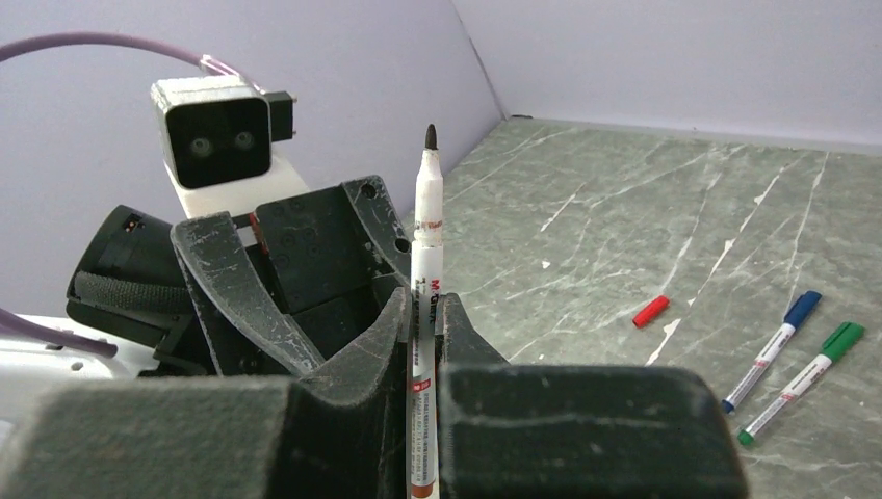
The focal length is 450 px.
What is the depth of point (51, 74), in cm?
50.6
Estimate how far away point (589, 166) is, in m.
0.69
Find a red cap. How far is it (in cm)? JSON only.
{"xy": [656, 306], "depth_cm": 46.8}
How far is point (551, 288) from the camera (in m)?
0.56
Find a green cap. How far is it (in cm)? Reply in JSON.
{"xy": [847, 335], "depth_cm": 37.0}
